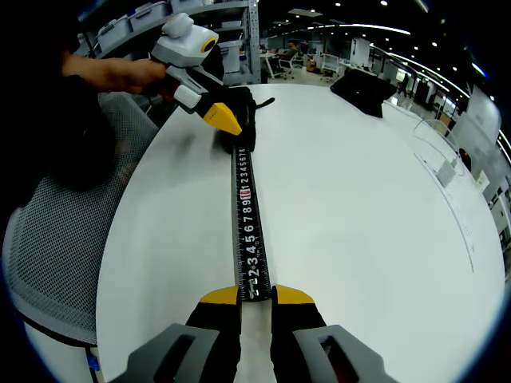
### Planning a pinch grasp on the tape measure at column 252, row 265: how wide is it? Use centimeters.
approx. 2.2 cm

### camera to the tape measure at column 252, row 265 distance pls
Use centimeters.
approx. 12.1 cm

